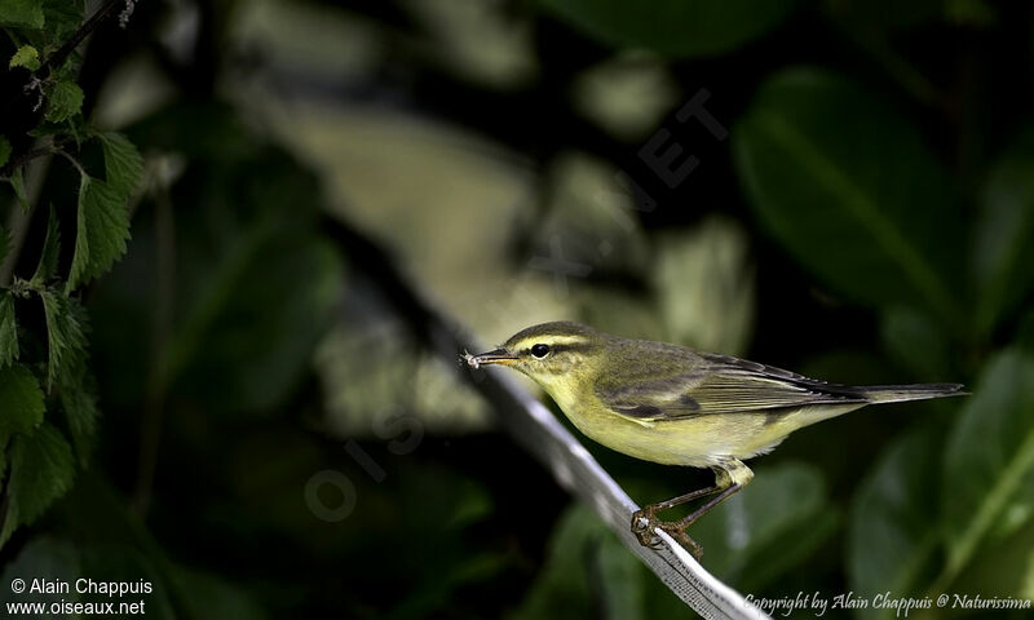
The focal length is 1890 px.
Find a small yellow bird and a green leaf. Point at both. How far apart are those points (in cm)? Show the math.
Small yellow bird: at (681, 403), depth ≈ 41.3 cm
Green leaf: at (849, 190), depth ≈ 61.2 cm
Difference in the image plane ≈ 9.3 cm
Depth difference = 61.2 − 41.3 = 19.9 cm
Total distance = √(difference in the image plane² + depth difference²) = √(9.3² + 19.9²) = 22.0 cm
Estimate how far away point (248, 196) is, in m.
0.673
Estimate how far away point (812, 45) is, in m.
0.730
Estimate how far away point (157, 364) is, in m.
0.657
